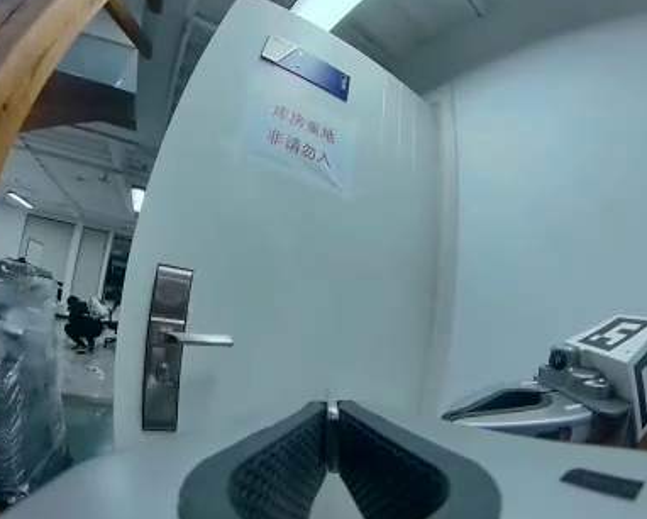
pixel of the lock	column 168, row 350
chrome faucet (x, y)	not visible
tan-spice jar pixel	tan-spice jar not found
